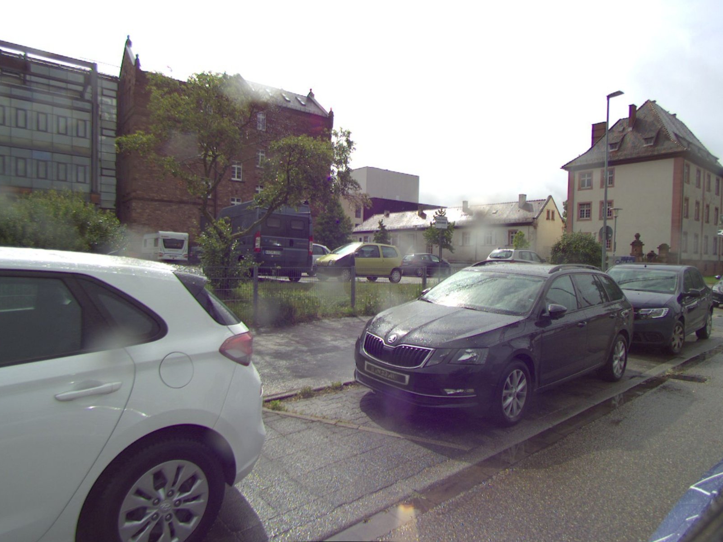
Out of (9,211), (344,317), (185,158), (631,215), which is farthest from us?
(631,215)

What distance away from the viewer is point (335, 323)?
9059 mm

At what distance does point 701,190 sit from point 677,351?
5014 cm

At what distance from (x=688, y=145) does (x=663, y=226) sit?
7.46 m

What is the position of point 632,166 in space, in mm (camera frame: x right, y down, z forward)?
(27799, -10303, 47163)

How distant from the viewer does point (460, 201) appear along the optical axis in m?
66.9

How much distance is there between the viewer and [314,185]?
866 cm

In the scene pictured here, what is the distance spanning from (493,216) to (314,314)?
5512 cm

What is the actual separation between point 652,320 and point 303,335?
19.2ft

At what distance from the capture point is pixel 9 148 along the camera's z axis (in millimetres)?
34809

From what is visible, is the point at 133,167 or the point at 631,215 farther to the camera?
the point at 631,215

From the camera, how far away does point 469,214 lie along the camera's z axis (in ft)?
212

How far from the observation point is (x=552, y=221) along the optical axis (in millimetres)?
56897

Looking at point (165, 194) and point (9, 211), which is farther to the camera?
point (165, 194)

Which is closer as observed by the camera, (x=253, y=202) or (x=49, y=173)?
(x=253, y=202)

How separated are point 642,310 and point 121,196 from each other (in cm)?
4727

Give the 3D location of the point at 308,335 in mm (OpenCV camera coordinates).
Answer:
(-907, 1061, 7677)

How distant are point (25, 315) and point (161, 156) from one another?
365 inches

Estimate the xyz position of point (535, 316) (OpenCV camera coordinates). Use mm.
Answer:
(1737, 438, 4572)

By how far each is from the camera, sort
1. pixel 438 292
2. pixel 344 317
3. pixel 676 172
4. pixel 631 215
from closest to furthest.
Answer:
1. pixel 438 292
2. pixel 344 317
3. pixel 676 172
4. pixel 631 215

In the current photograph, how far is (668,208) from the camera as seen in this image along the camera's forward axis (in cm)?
4481

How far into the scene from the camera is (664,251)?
41.7 meters

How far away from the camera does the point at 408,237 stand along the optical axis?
235ft
